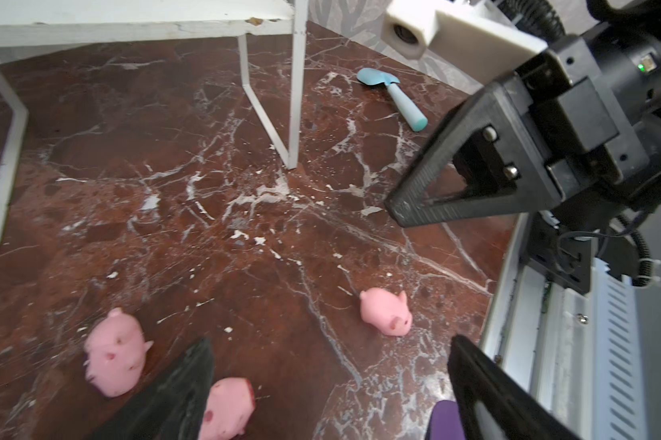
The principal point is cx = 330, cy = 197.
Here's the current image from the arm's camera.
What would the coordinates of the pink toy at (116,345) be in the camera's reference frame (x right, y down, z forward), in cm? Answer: (-14.1, 9.1, 17.8)
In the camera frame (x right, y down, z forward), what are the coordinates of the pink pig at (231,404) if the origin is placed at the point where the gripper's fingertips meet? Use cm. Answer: (-6.2, 7.2, 7.8)
